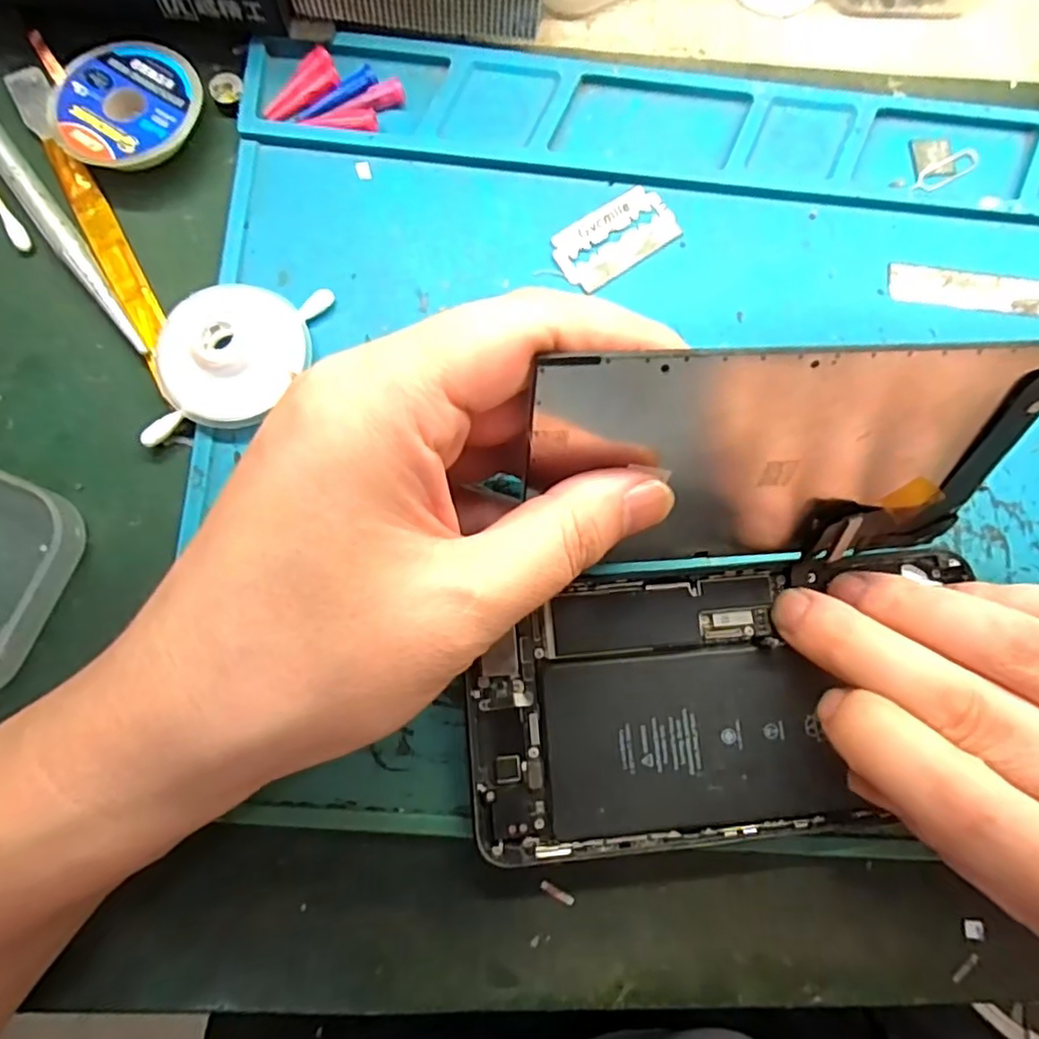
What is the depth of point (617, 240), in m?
0.207
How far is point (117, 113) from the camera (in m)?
0.193
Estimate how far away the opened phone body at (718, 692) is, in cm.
18.6
